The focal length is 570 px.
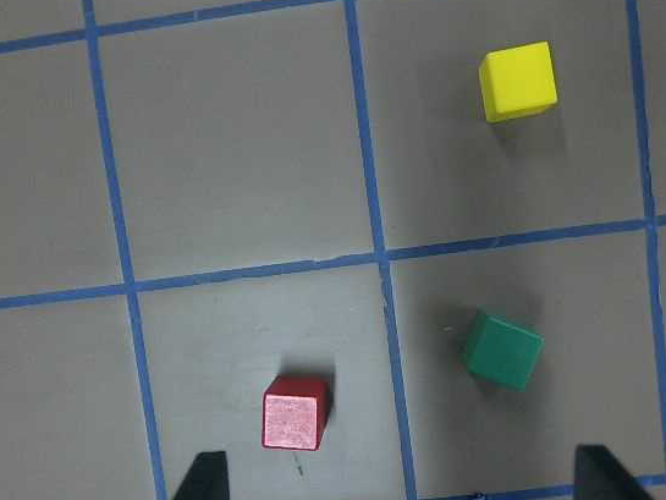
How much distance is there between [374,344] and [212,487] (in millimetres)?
400

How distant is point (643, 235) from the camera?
496mm

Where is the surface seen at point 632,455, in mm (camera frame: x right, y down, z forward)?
(275, 189, 508)

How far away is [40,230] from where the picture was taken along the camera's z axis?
544 mm

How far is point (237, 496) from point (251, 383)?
4.43 inches

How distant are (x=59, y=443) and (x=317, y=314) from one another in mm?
283

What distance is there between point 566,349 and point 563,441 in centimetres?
8.7

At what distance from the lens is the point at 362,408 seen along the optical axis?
20.81 inches

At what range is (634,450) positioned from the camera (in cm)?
50.8

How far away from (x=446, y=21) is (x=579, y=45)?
4.66 inches

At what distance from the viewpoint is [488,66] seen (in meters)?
0.453

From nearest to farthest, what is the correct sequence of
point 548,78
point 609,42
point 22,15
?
1. point 548,78
2. point 609,42
3. point 22,15

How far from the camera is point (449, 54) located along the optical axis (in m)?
0.501

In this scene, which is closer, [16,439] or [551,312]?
[551,312]

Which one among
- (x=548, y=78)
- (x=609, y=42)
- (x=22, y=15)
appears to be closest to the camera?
(x=548, y=78)

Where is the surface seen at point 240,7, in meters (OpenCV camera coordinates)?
(-0.083, -0.218, 0.516)

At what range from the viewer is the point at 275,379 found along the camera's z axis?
1.717 feet

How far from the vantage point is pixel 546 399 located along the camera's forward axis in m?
0.512

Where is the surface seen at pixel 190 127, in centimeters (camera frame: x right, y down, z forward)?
(-13.1, -11.2, 52.6)

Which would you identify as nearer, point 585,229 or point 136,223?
point 585,229

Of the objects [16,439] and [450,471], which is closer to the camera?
[450,471]

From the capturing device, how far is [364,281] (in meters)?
0.521

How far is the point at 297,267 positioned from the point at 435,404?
18.0 cm
